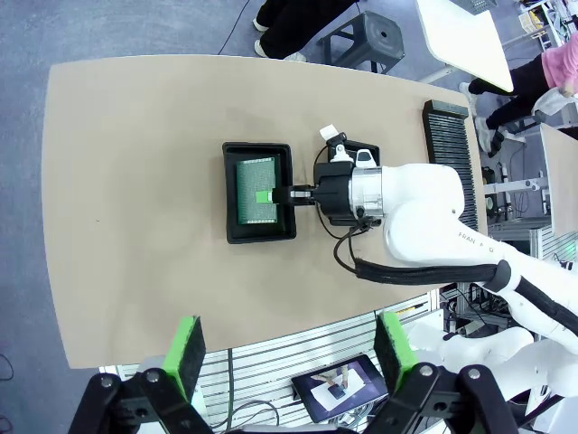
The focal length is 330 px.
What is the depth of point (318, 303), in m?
0.691
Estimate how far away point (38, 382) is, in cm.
106.7
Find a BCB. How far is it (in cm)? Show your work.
Location: (251, 189)
Edges: (255, 159), (257, 223)
Size in the image = √((257 − 255)² + (223 − 159)²) = 64 px
Real size ≈ 12.4 cm
Distance = focal length × real size / size in the image = 330 × 12.4 / 64 = 63.9 cm
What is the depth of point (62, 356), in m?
1.137
